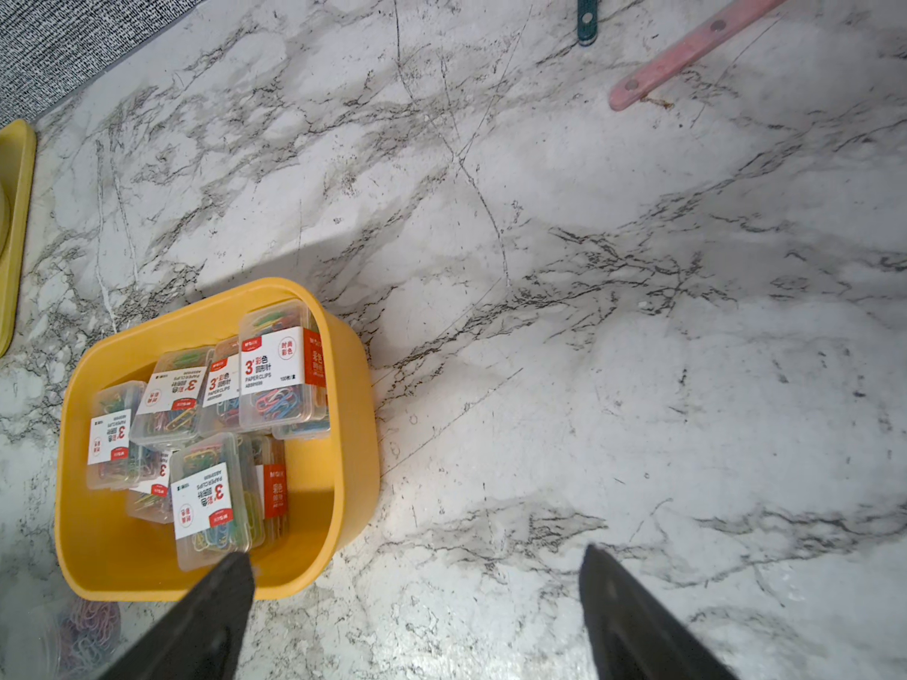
Query: Left or right: which direction should I push the orange box @ (114, 550) to close its gap with the photo's centre line?
1) left 2) right
Result: 2
Query: Would cropping away the right half of this picture keep the part of the orange box @ (114, 550) in view?
1) no 2) yes
Result: 2
